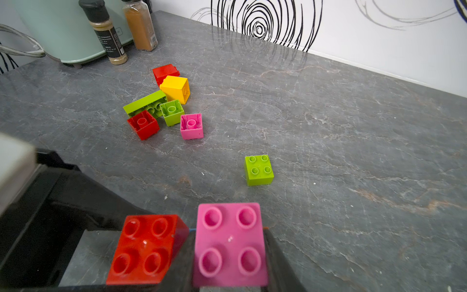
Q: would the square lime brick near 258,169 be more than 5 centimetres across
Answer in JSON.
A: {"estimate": false}
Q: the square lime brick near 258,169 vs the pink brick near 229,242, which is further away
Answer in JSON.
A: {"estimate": "square lime brick"}
